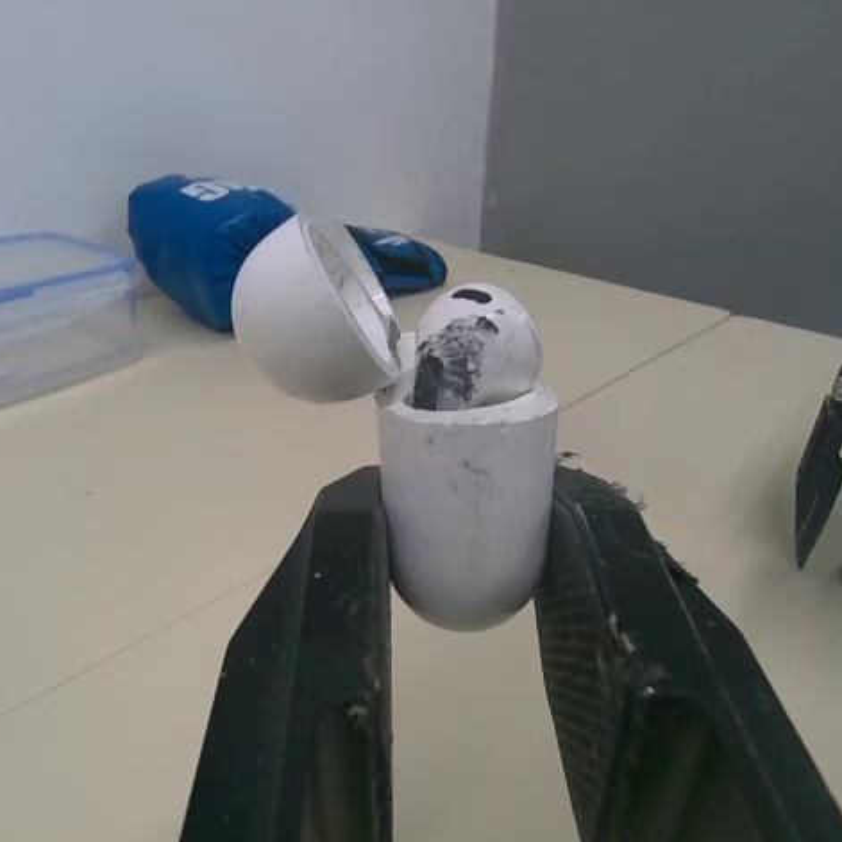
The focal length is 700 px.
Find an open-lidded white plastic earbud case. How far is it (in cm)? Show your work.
Pixel: (465, 474)
Edges: (298, 216), (536, 584)
Apparent size = sqrt((536 - 298)^2 + (584 - 216)^2) = 438 px
True size ≈ 4.8 cm
Distance = focal length * true size / apparent size = 700 * 4.8 / 438 = 7.7 cm
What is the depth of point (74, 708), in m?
0.24
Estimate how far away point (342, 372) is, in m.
0.07
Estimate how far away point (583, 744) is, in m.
0.07
